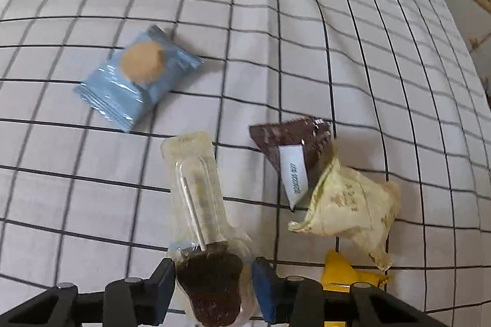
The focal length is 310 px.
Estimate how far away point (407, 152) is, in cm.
23.9
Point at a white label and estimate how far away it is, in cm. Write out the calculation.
Location: (294, 152)
Edge pixels: (290, 144), (297, 202)
Span in the image = sqrt((297 - 290)^2 + (202 - 144)^2) = 58 px
Real span ≈ 3.8 cm
Distance = focal length * real span / span in the image = 310 * 3.8 / 58 = 20.3 cm
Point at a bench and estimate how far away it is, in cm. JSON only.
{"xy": [11, 165], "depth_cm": 19.0}
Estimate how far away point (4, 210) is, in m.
0.181
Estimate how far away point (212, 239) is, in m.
0.140
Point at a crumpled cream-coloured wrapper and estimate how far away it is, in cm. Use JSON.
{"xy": [348, 206], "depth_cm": 17.2}
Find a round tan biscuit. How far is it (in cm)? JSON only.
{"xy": [138, 77], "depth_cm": 20.5}
